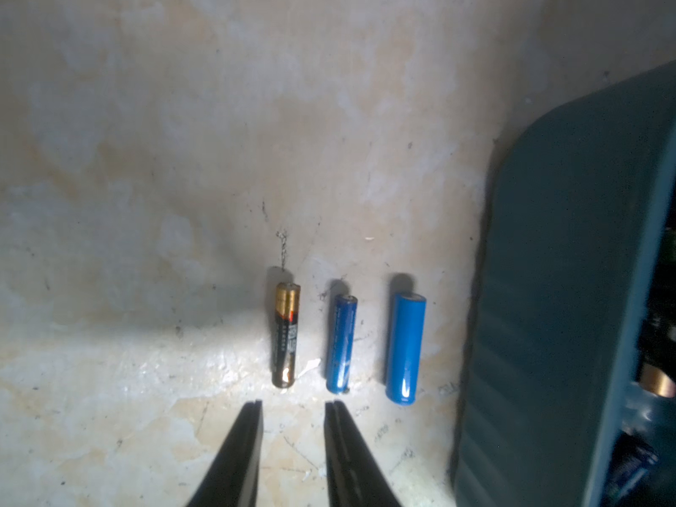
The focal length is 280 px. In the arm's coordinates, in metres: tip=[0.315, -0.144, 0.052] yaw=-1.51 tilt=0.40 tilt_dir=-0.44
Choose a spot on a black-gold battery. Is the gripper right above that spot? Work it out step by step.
Black-gold battery: at (287, 336)
Going straight down, the gripper lands at: (289, 368)
Gap right in the image ≈ -0.001 m
Gap up in the image ≈ 0.015 m
Image right, in the arm's axes = (cos(yaw), sin(yaw)) = (cos(-1.51), sin(-1.51)) = (0.061, -0.998)
Image up, in the arm's axes = (-sin(yaw), cos(yaw)) = (0.998, 0.061)
Move = gap right × image right + gap up × image up = -0.001 × (0.061, -0.998) + 0.015 × (0.998, 0.061) = (0.015, 0.002) m
Target = tip + move = (0.315, -0.144) + (0.015, 0.002) = (0.330, -0.142) m
Distance to move = √(0.015² + 0.002²) = 0.015 m
Lined up (within 0.02 m)? 0.015 < 0.02, so yes
